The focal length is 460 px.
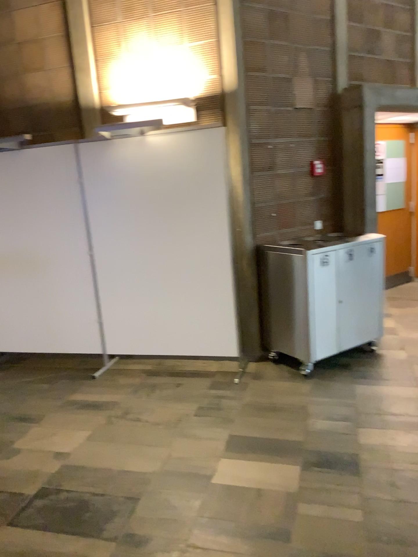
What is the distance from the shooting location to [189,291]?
3.75 metres

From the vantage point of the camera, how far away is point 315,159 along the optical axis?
13.6ft

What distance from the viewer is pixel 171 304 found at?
381 centimetres

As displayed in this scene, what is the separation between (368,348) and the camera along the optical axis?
13.3 feet

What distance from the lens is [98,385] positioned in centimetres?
371

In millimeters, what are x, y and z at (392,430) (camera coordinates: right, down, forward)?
(1090, 922, 2764)

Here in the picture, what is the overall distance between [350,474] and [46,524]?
5.03ft

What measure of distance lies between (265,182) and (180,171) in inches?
29.4

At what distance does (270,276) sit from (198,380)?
41.0 inches

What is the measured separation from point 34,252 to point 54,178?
2.24ft

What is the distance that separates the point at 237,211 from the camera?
3717mm

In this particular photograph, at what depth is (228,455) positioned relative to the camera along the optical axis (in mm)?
2643

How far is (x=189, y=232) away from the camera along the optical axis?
3641 millimetres

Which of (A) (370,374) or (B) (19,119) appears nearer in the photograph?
(A) (370,374)

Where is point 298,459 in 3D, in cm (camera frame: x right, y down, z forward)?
(49, 101, 256)

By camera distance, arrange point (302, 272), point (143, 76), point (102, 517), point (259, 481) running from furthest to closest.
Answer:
1. point (143, 76)
2. point (302, 272)
3. point (259, 481)
4. point (102, 517)

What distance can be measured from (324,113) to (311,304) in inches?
72.2

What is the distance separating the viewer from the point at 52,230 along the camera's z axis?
13.0 feet

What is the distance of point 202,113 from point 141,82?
58 cm

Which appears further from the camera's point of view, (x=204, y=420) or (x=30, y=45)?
(x=30, y=45)

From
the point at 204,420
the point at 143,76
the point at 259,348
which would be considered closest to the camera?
the point at 204,420

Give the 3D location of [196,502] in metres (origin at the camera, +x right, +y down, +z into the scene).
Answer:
(-0.07, 1.11, 2.26)

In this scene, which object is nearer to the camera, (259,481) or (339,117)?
(259,481)
